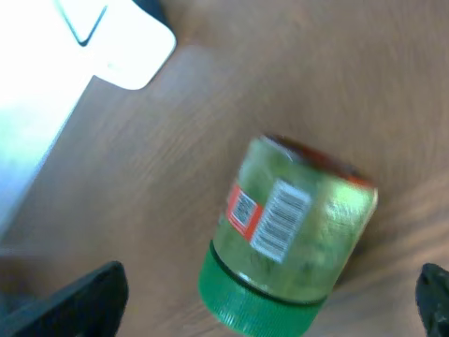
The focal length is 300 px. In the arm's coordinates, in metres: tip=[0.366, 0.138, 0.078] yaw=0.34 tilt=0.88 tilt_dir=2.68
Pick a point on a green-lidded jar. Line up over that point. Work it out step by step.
Green-lidded jar: pixel (255, 244)
Where the gripper would land: (336, 263)
Error right in the image ≈ -0.026 m
Error up in the image ≈ 0.007 m
Image right, in the arm's axes = (cos(yaw), sin(yaw)) = (cos(0.34), sin(0.34)) = (0.943, 0.333)
Image up, in the arm's axes = (-sin(yaw), cos(yaw)) = (-0.333, 0.943)
Move = error right × image right + error up × image up = -0.026 × (0.943, 0.333) + 0.007 × (-0.333, 0.943) = (-0.027, -0.002) m
New position = tip + move = (0.366, 0.138) + (-0.027, -0.002) = (0.339, 0.136) m
Distance to move = √((-0.027)² + (-0.002)²) = 0.027 m
Lined up already (within 0.02 m)? 0.027 ≥ 0.02, so no
